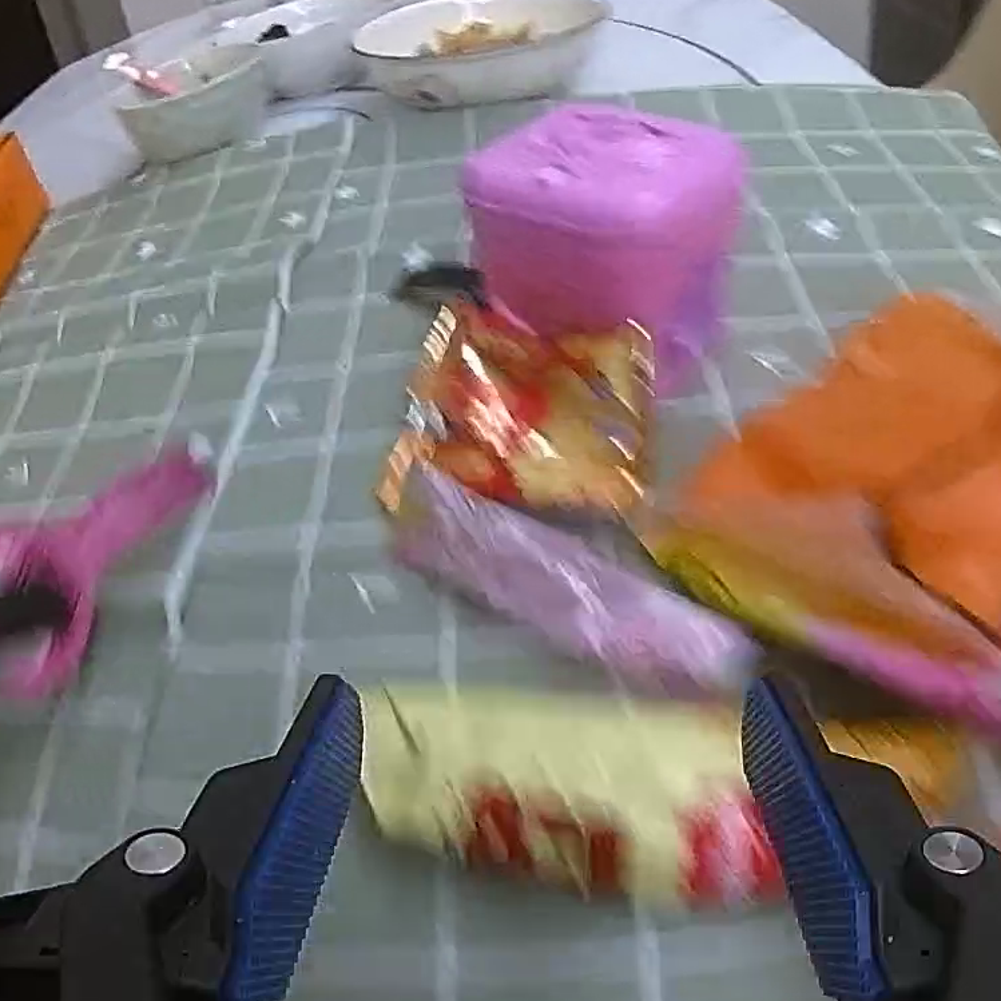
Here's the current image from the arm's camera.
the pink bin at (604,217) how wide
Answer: It measures about 8.8 centimeters.
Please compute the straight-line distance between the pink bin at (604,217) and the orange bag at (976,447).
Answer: About 13.0 centimeters, straight-line.
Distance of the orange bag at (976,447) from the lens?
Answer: Roughly 22.3 centimeters.
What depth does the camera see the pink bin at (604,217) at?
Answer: It's roughly 23.7 centimeters from the lens.
